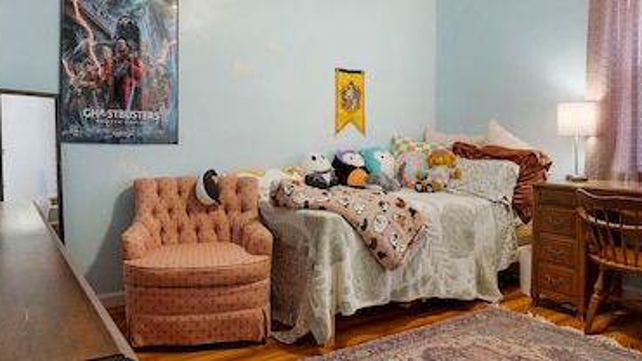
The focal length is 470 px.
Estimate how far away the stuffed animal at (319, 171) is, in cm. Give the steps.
Opposite edges: (302, 178), (337, 178)
True size ~ 26.3 cm
Size in pixels = 337 - 302 = 35 px
Depth = focal length * true size / size in pixels = 470 * 26.3 / 35 = 353.2 cm
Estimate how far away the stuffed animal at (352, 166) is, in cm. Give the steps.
Opposite edges: (350, 149), (350, 186)
True size ~ 29.4 cm
Size in pixels = 186 - 149 = 37 px
Depth = focal length * true size / size in pixels = 470 * 29.4 / 37 = 373.5 cm
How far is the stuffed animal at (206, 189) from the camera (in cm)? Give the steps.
Opposite edges: (209, 168), (209, 206)
True size ~ 22.9 cm
Size in pixels = 206 - 168 = 38 px
Depth = focal length * true size / size in pixels = 470 * 22.9 / 38 = 283.2 cm
